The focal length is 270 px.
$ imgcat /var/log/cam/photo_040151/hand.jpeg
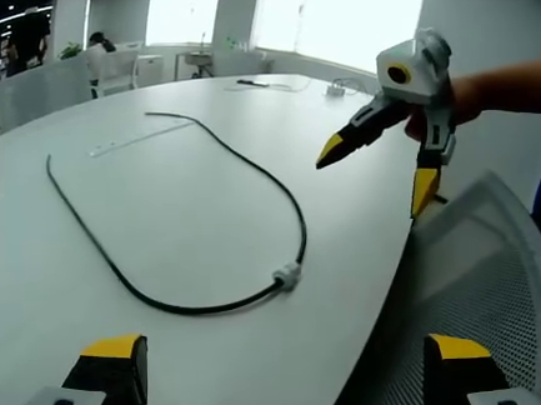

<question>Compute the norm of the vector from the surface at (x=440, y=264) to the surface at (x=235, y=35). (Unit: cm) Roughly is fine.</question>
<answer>around 349 cm</answer>
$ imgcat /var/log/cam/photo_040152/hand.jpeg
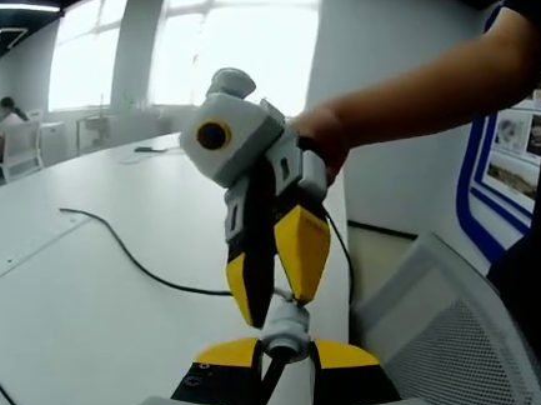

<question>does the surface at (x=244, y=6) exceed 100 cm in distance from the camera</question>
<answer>yep</answer>
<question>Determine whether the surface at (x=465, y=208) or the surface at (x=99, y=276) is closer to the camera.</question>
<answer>the surface at (x=99, y=276)</answer>
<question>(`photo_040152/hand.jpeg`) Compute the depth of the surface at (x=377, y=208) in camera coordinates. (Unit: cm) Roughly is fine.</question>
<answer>around 233 cm</answer>
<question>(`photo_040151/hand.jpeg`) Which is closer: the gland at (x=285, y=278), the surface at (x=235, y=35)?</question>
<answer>the gland at (x=285, y=278)</answer>
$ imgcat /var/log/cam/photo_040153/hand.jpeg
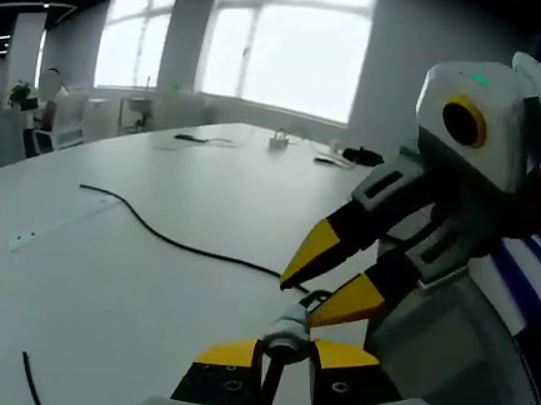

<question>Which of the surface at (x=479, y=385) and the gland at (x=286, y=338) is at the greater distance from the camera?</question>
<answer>the surface at (x=479, y=385)</answer>
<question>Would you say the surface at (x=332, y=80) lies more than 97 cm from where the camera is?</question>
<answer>yep</answer>
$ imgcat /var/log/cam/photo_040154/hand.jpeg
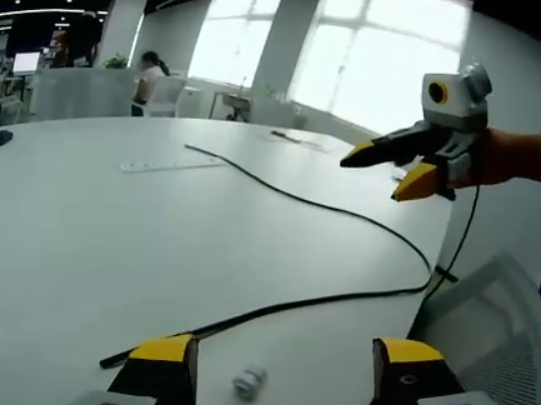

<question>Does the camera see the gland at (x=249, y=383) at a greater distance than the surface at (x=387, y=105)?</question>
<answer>nope</answer>
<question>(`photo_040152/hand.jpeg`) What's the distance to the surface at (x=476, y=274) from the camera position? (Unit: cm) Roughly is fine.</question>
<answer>around 21 cm</answer>
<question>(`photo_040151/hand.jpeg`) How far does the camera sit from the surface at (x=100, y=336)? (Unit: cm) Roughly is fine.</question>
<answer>around 19 cm</answer>
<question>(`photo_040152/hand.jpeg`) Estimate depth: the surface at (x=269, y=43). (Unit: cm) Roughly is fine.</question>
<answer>around 225 cm</answer>
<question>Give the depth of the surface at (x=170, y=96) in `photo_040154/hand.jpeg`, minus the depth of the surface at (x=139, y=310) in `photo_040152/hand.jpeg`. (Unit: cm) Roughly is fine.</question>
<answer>249 cm</answer>
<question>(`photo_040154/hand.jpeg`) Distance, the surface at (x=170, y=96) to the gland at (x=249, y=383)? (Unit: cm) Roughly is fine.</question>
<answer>around 319 cm</answer>
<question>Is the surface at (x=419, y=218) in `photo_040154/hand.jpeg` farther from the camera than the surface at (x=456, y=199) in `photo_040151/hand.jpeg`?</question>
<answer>yep</answer>
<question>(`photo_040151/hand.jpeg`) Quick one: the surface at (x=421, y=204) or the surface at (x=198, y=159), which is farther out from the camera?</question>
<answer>the surface at (x=198, y=159)</answer>
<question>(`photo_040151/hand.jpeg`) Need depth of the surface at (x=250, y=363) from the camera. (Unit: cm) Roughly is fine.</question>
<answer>around 20 cm</answer>
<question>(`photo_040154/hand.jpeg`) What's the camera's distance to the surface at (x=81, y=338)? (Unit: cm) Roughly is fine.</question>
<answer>around 18 cm</answer>
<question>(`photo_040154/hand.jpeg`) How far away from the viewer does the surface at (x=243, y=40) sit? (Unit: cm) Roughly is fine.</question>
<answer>around 369 cm</answer>
